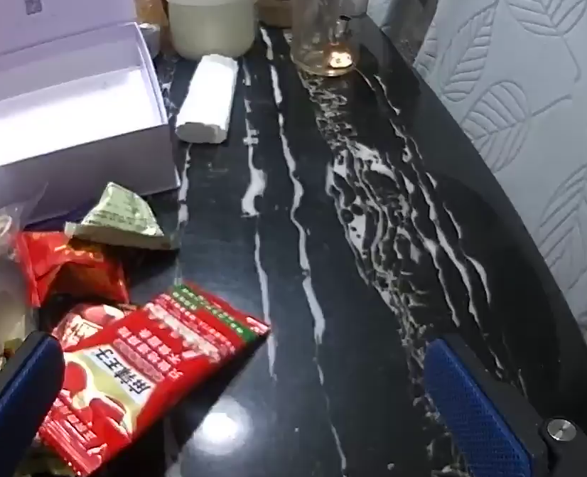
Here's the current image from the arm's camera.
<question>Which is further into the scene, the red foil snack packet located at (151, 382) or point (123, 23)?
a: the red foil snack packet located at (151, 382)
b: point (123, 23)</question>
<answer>b: point (123, 23)</answer>
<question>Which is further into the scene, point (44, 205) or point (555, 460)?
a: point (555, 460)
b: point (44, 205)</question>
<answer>b: point (44, 205)</answer>
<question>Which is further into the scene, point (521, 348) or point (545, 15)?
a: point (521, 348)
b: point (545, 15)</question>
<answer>b: point (545, 15)</answer>
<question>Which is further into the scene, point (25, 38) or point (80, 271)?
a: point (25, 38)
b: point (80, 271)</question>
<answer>a: point (25, 38)</answer>
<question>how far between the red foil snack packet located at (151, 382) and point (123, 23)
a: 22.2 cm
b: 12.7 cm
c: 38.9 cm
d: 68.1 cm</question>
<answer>c: 38.9 cm</answer>
